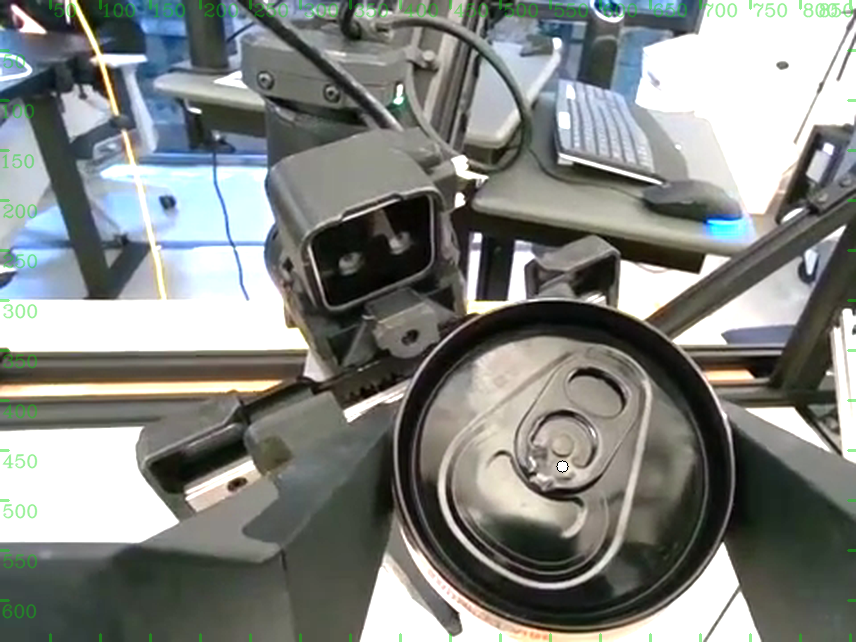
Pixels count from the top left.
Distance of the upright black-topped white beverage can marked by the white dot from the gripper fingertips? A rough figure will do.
2 centimeters

